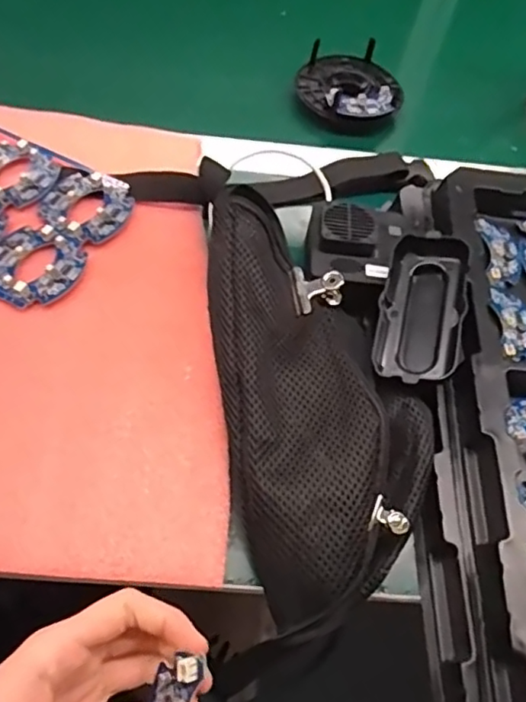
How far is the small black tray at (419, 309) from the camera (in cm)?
40.4
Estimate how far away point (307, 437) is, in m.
0.34
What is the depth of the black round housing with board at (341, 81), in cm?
56.7
